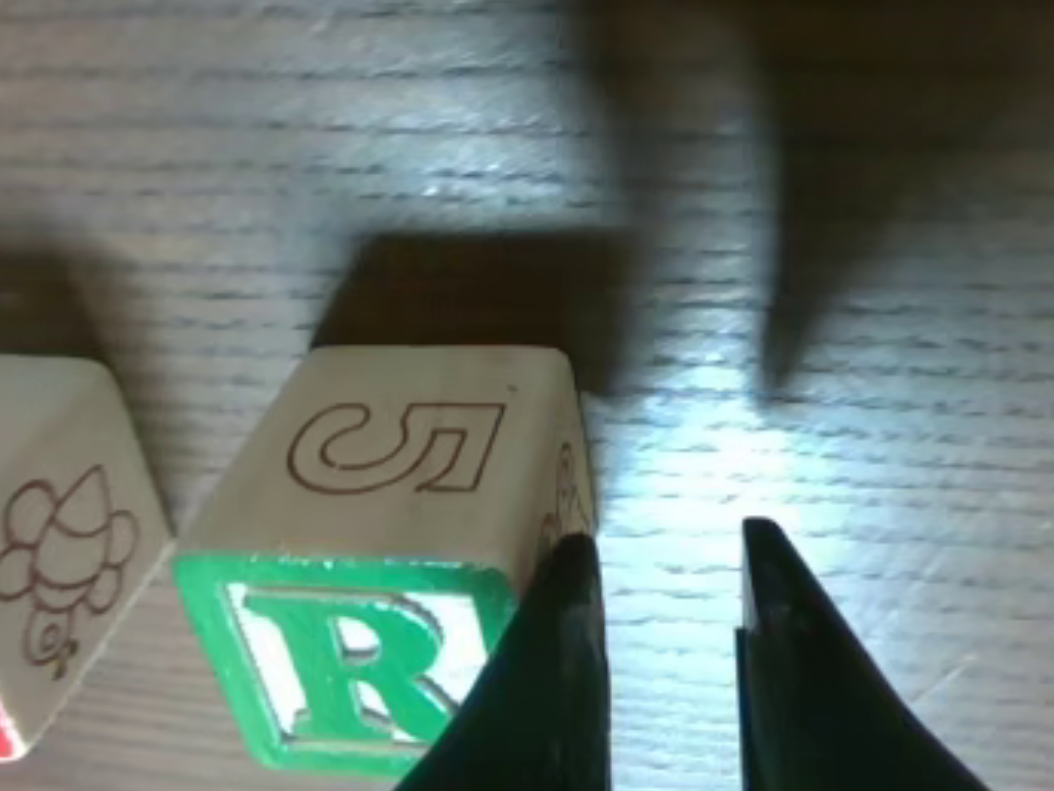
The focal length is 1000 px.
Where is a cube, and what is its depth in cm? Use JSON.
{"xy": [404, 487], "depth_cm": 9.1}
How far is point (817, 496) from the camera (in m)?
0.110
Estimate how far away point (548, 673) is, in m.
0.068
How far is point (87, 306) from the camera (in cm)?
10.9
